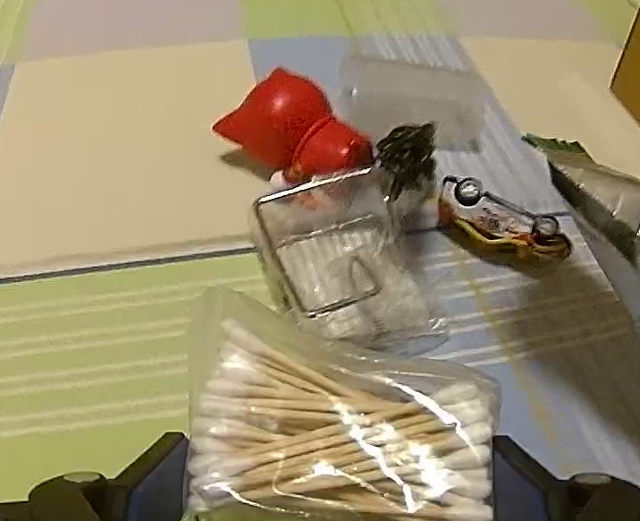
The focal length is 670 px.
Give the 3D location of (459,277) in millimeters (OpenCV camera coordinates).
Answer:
(61, 7, 290)

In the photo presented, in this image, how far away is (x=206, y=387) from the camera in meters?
0.15

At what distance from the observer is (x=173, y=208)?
299 millimetres

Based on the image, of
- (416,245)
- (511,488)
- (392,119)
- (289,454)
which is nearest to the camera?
(511,488)

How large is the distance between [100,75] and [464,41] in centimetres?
24.1

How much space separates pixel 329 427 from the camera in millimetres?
148

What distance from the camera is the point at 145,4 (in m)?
0.42

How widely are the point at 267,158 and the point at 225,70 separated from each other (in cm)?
10.1

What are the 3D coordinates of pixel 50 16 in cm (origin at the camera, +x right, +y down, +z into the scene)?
(-18.2, -16.5, 40.5)

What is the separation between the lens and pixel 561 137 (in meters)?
0.38

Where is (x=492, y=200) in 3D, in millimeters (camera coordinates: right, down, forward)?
(77, -28, 294)

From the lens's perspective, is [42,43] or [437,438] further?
[42,43]

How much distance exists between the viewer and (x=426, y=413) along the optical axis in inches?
5.89

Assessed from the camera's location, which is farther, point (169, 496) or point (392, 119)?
point (392, 119)

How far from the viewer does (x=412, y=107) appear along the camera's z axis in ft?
1.10

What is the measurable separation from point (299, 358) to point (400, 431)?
30 mm

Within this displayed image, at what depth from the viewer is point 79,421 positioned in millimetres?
223

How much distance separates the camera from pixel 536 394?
0.828 feet

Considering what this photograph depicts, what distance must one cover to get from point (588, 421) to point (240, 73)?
10.46 inches

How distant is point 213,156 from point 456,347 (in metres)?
0.15

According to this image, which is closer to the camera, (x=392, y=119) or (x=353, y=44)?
(x=392, y=119)

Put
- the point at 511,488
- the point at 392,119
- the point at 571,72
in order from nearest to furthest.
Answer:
the point at 511,488 → the point at 392,119 → the point at 571,72
